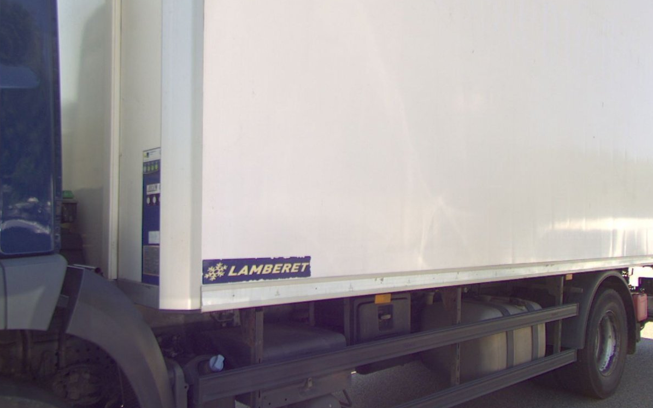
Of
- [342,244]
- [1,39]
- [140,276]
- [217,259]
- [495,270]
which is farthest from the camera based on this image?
[495,270]

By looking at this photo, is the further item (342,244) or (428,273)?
(428,273)

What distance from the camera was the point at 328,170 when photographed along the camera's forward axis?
8.57 feet

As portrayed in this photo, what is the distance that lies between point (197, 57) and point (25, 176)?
79cm

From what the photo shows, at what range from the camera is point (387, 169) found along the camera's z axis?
295 cm

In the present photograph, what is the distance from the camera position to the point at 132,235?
2486 mm

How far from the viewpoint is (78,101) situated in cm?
213

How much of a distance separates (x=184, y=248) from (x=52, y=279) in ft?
2.18

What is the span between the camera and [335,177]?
2664 mm

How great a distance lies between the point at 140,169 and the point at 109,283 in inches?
25.4

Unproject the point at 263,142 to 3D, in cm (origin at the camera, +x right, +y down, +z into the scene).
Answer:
(-27, -25, 233)

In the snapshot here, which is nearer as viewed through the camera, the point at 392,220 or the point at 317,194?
the point at 317,194

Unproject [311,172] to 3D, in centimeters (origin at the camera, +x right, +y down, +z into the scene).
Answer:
(-7, -14, 255)

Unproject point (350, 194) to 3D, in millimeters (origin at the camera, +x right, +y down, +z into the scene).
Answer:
(117, -44, 2740)

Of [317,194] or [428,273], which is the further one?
[428,273]

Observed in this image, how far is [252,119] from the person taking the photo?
7.71ft

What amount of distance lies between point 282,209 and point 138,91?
897 mm

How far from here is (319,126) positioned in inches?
102

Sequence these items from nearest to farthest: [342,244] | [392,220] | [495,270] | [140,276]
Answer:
[140,276]
[342,244]
[392,220]
[495,270]

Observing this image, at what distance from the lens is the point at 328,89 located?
2636mm

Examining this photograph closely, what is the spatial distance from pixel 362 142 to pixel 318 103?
1.11ft

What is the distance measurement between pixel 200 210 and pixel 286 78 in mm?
722

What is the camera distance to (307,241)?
251 cm
